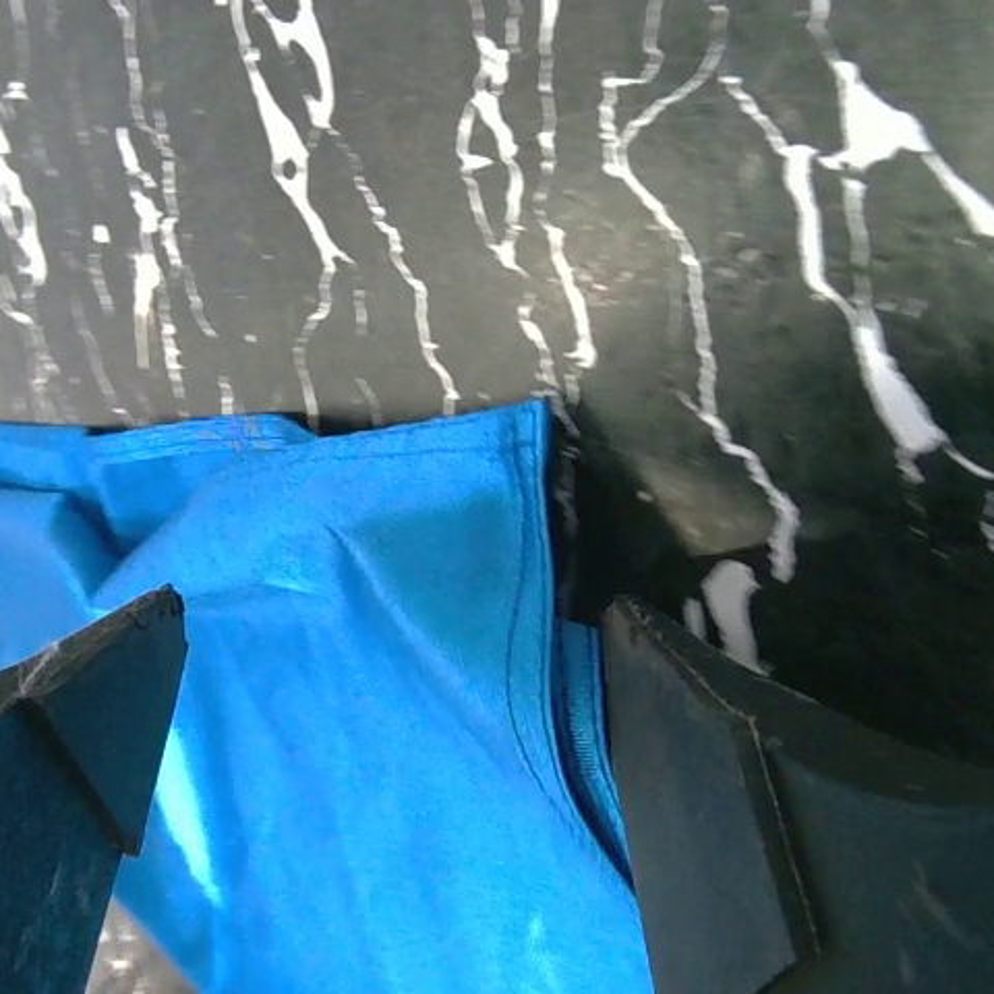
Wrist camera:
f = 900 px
The lateral offset of the cloth at pixel 377,854 from the gripper fingertips is 0.6 centimetres left.
The depth at the cloth at pixel 377,854 is 23.3 centimetres.
